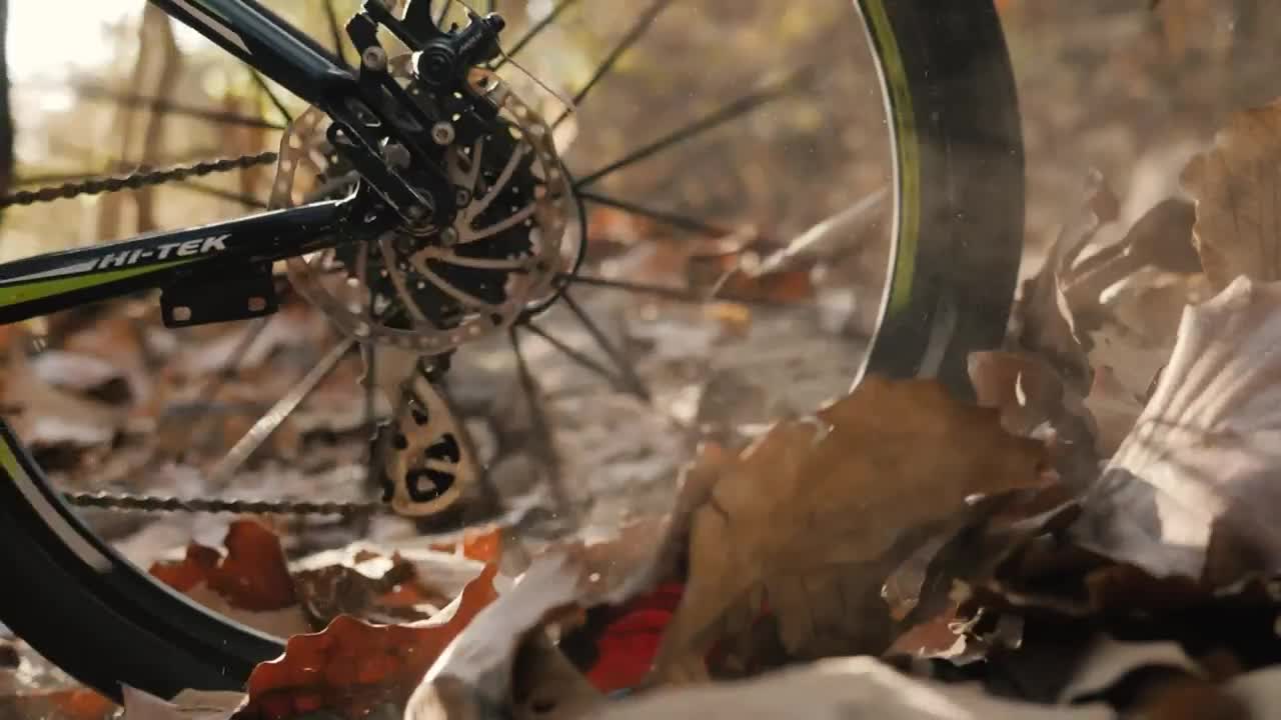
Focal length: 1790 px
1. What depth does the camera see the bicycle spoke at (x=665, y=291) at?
39.0in
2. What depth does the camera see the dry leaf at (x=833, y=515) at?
27.4in
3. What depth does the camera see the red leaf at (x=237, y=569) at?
35.4in
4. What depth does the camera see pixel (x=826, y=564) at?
27.3in
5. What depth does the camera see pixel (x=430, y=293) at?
32.5in
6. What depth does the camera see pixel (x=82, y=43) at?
41.8in
